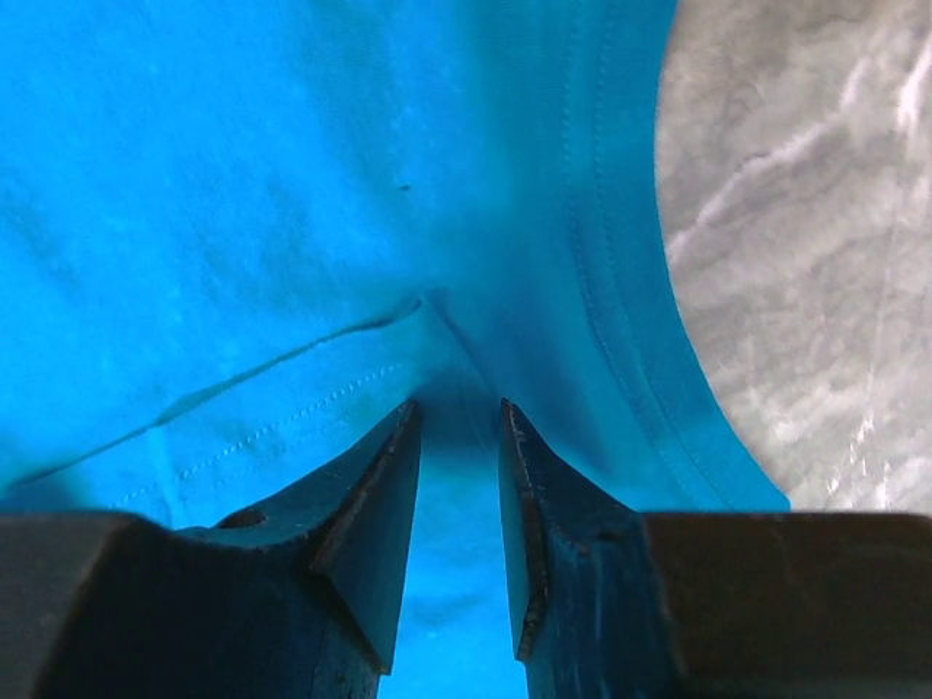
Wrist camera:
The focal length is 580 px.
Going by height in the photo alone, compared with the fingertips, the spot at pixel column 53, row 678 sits lower.
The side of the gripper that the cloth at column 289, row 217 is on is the left.
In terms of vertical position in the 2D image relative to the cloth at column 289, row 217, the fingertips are further down.
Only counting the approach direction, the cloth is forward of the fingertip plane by 2.4 centimeters.
